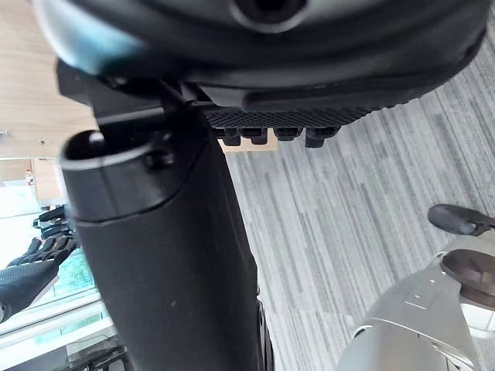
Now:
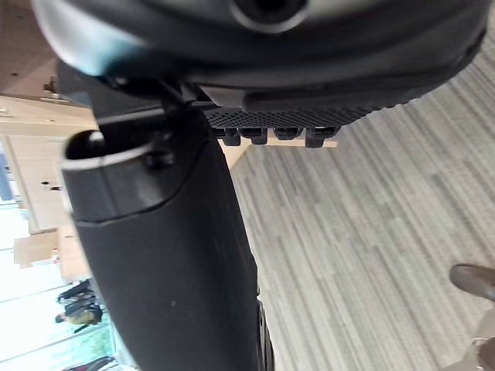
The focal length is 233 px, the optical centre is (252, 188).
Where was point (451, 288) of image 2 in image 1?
[427, 224]
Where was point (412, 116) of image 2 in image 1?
hidden
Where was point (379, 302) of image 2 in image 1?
[355, 235]
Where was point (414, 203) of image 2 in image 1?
[411, 143]
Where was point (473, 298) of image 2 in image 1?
[447, 234]
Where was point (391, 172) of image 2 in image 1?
[395, 110]
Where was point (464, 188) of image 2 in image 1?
[464, 129]
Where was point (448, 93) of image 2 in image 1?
hidden
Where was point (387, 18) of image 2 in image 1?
on the gripper
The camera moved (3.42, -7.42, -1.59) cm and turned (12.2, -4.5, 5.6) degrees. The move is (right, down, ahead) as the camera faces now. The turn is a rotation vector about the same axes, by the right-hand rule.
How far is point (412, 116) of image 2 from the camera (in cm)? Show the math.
Same point in image 1: hidden, so can't triangulate
Depth by eye ≈ 61.6 cm
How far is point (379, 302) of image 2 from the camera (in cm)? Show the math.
Same point in image 1: (355, 235)
Lens distortion: small
Corrected for the turn = (355, 235) rotated by (-12.2, 4.5, -5.6) degrees = (393, 280)
Disparity in y = 280 - 302 = -22 px
Pixels from centre = 280 - 188 = 92 px
Depth = (focal length · move down - pixels from centre · move ahead) / disparity = (233 · (-7.42) - 92 · (-1.59)) / (-22) = (-1728.86 - (-146.28)) / (-22) = -1582.58 / (-22) = 71.9 cm
